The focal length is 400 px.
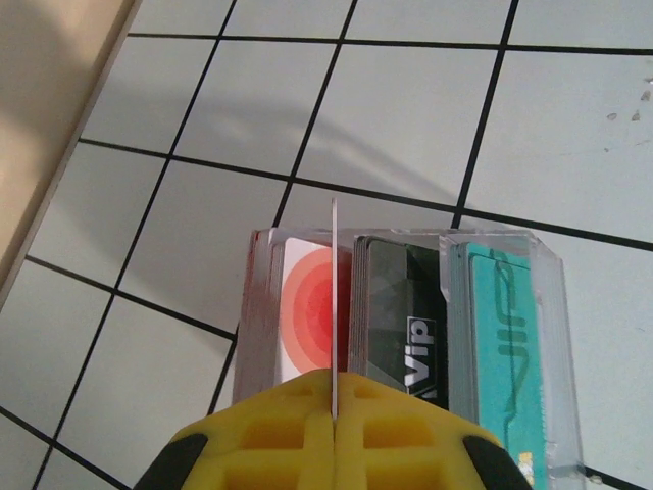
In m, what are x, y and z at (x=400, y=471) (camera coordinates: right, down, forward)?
(0.011, 0.032, 0.058)

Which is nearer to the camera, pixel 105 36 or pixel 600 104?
pixel 600 104

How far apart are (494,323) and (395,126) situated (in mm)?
132

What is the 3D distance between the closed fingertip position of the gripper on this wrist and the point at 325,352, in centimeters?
5.5

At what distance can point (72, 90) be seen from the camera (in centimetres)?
34.4

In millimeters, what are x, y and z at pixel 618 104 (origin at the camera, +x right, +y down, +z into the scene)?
(145, -70, 197)

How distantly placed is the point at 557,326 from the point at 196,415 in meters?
0.19

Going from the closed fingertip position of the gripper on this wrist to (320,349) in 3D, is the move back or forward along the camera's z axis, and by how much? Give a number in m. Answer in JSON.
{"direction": "forward", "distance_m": 0.054}

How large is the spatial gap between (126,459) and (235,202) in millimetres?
164

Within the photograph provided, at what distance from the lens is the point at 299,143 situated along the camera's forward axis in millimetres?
252

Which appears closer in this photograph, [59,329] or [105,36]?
[59,329]

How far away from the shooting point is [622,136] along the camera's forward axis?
0.19m

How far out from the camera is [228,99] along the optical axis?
0.28 meters

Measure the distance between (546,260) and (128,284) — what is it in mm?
247

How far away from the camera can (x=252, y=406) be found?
0.07 meters

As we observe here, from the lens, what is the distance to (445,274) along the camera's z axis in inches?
6.03

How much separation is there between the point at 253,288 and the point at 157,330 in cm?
12.8

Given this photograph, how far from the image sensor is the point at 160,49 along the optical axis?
0.32 meters

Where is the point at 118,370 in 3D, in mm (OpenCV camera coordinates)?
(-128, 77, 250)

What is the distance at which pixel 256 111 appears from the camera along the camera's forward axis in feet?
0.89

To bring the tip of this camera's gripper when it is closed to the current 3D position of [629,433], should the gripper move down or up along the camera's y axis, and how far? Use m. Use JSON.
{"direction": "down", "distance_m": 0.041}

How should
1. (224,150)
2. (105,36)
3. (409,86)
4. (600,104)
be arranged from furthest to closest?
(105,36) → (224,150) → (409,86) → (600,104)

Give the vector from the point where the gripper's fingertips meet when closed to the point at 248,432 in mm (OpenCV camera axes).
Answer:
(-15, -2, -24)

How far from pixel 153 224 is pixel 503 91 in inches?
9.07

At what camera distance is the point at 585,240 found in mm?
186

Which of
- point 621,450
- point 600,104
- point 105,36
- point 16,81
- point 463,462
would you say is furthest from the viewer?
point 105,36

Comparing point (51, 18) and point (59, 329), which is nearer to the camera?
point (59, 329)
